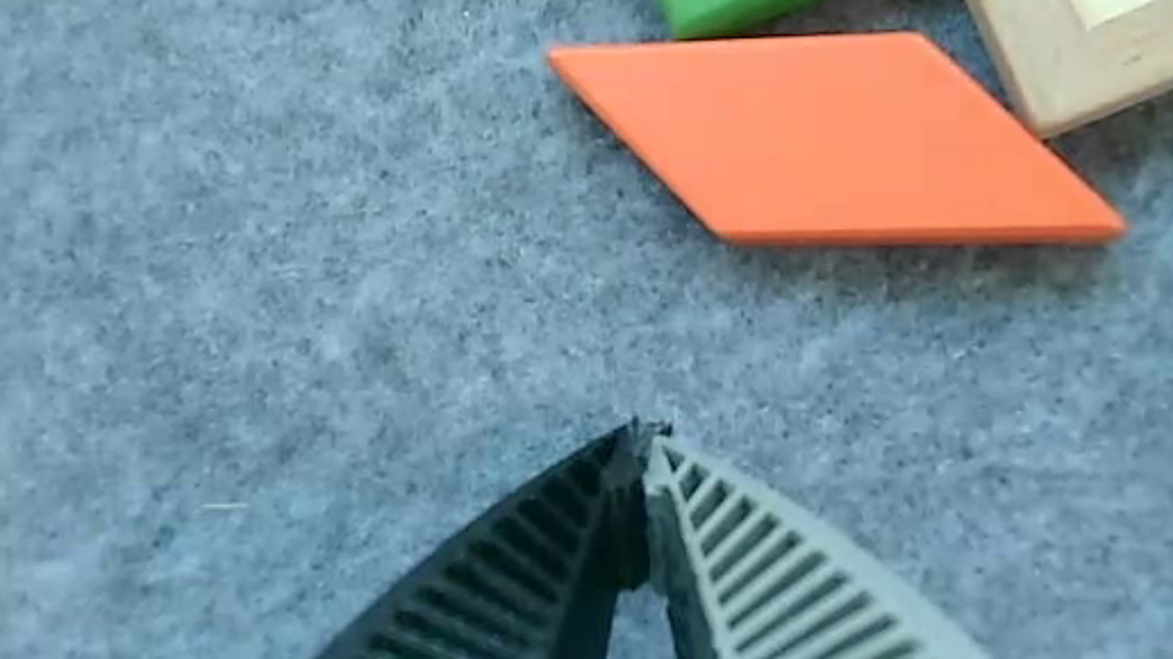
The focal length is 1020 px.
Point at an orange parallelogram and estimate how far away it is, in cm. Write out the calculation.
Location: (853, 137)
Edge pixels: (837, 37), (837, 242)
Apparent span = 242 - 37 = 205 px
Physical span ~ 2.5 cm
Distance from the camera = focal length * physical span / apparent span = 1020 * 2.5 / 205 = 12.4 cm
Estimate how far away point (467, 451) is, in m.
0.142
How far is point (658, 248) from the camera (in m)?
0.139
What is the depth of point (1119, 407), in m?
0.126
